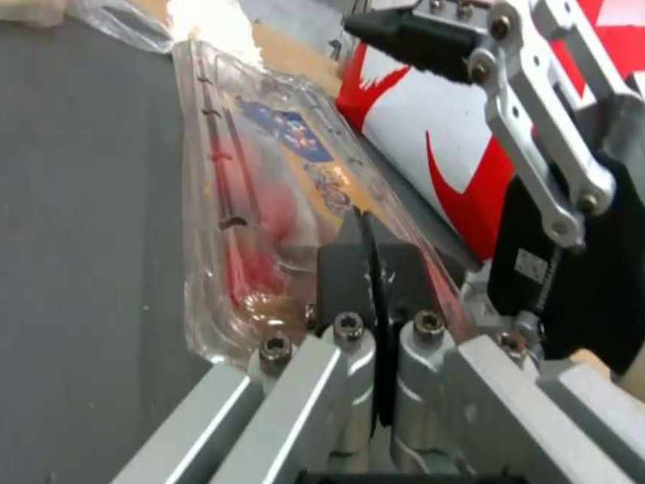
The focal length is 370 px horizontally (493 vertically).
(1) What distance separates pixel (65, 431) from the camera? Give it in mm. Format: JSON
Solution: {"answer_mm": 86}
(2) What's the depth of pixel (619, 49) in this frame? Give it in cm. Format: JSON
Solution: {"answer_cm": 21.3}
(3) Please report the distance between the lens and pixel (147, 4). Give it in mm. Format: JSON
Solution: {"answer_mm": 363}
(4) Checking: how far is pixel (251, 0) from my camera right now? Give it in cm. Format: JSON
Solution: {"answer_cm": 272.7}
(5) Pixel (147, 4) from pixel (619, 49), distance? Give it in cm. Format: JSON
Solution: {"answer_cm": 39.6}
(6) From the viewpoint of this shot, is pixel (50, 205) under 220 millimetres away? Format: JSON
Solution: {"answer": true}
